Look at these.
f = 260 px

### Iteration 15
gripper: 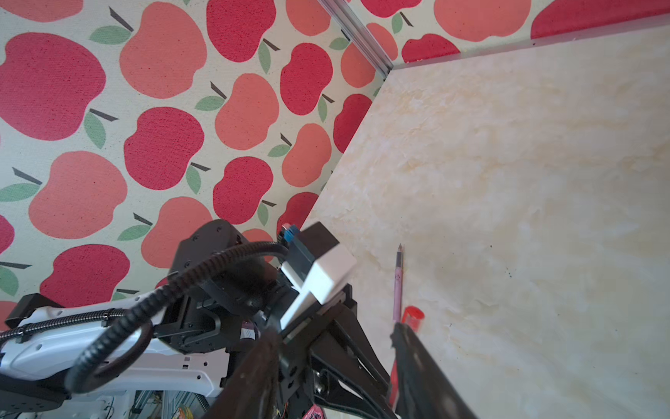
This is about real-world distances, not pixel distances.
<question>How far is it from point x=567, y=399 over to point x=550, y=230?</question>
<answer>6.7 inches.</answer>

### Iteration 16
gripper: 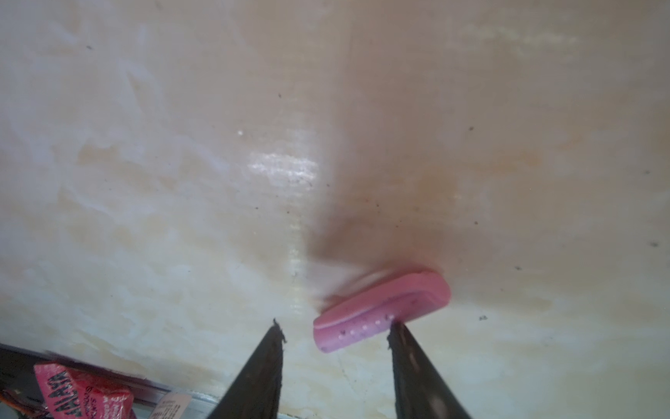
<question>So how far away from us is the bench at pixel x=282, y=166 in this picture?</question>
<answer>3.3 inches.</answer>
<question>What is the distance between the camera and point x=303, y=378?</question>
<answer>6.1 inches.</answer>
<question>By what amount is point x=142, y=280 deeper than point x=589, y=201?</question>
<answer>2.4 inches.</answer>
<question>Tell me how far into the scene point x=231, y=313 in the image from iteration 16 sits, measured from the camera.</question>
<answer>5.3 inches.</answer>

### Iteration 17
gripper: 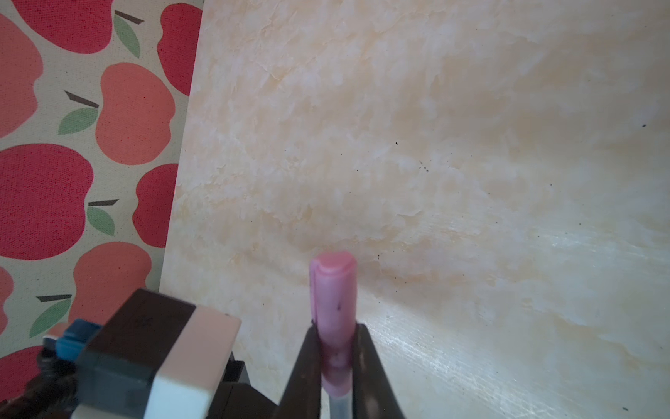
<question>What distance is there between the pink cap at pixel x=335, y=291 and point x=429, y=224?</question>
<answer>8.1 inches.</answer>
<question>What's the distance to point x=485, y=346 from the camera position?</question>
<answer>9.1 inches.</answer>
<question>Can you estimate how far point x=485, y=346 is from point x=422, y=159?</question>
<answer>6.6 inches.</answer>
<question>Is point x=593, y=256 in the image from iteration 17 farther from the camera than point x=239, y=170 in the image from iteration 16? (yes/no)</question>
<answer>Yes.</answer>
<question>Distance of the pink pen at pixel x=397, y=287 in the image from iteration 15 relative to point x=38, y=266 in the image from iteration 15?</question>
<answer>29.1 inches.</answer>
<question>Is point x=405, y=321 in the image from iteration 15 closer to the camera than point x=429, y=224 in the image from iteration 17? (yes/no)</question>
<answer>No.</answer>
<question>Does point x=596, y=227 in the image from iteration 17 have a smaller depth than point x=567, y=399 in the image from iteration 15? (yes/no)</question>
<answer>Yes.</answer>
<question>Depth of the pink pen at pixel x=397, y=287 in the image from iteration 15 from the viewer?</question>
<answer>17.7 inches.</answer>
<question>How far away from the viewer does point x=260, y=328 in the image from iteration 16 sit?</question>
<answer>5.4 inches.</answer>
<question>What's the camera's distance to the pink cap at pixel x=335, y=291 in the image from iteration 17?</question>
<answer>3.1 inches.</answer>
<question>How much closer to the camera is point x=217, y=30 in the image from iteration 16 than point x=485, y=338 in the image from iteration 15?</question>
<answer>10.7 inches.</answer>
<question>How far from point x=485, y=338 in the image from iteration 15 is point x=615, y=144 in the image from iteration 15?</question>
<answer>10.8 inches.</answer>
